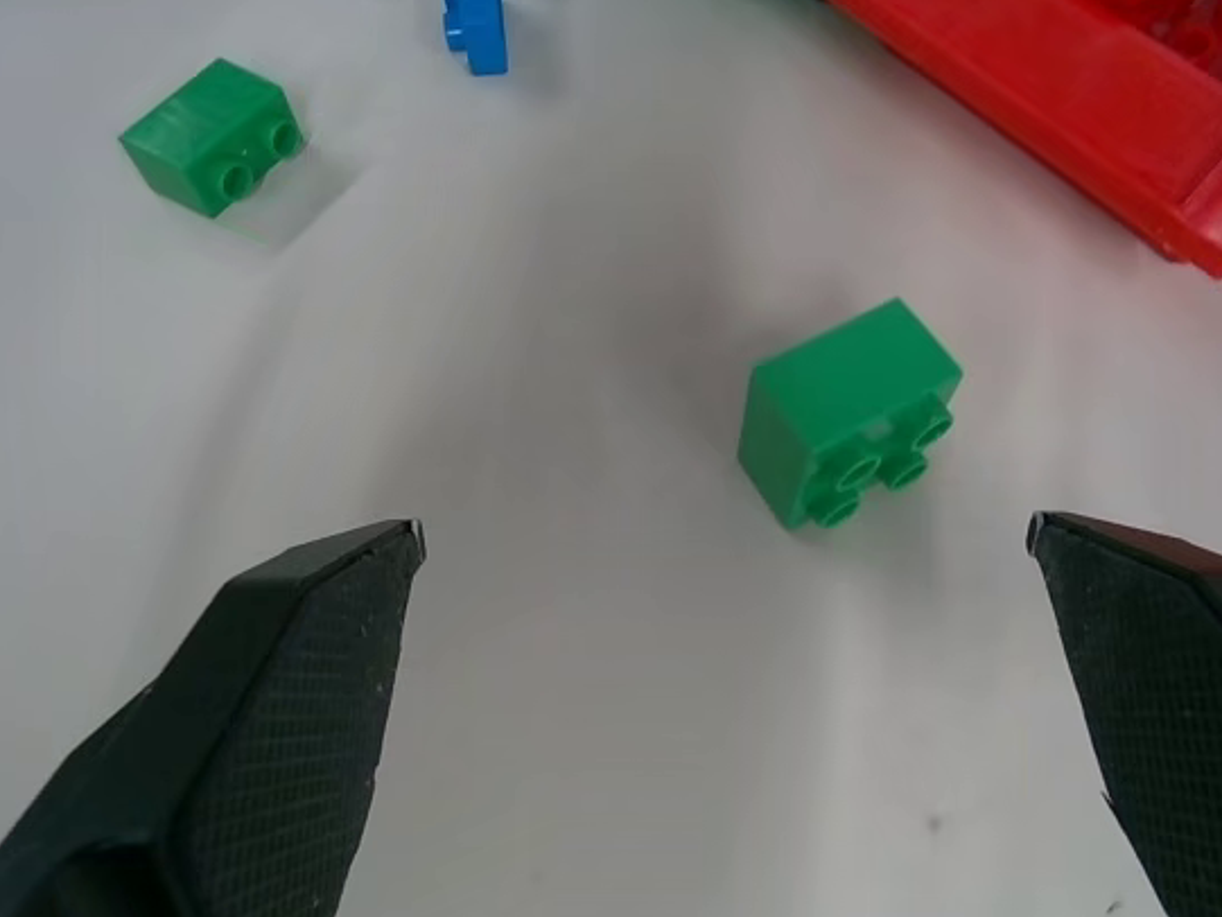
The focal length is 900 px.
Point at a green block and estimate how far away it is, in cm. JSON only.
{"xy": [845, 416], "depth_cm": 14.3}
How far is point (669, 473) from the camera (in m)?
0.175
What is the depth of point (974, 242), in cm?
20.5
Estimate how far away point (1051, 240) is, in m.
0.206
